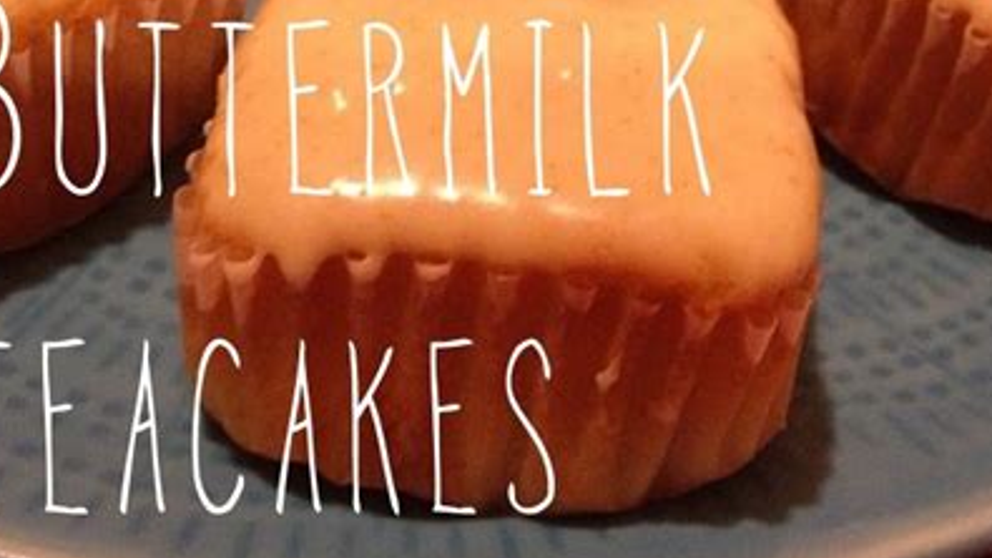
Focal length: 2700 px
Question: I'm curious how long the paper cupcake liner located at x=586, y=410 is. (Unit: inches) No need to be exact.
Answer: 2 inches

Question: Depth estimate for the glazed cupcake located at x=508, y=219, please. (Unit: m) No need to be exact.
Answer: 0.25 metres

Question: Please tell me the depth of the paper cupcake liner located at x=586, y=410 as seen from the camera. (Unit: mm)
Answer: 259 millimetres

